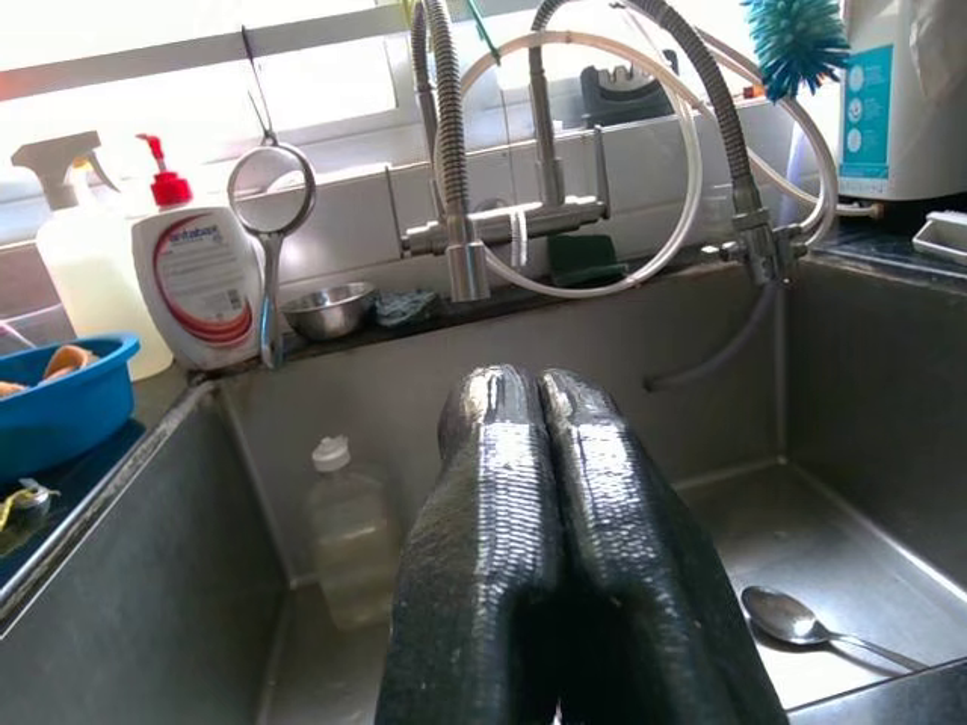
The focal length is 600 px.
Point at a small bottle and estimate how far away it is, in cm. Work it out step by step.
Pixel: (354, 532)
Opposite edges: (312, 536), (395, 527)
Span in the image = √((395 - 312)² + (536 - 527)²) = 83 px
Actual span ≈ 7.0 cm
Distance from the camera = focal length · actual span / span in the image = 600 · 7.0 / 83 = 50.6 cm
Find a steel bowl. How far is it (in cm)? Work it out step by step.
Pixel: (330, 313)
Opposite edges: (291, 325), (373, 300)
Span in the image = √((373 - 291)² + (325 - 300)²) = 86 px
Actual span ≈ 7.4 cm
Distance from the camera = focal length · actual span / span in the image = 600 · 7.4 / 86 = 51.6 cm
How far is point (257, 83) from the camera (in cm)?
52.9
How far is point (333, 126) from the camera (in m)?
0.611
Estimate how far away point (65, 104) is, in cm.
52.5
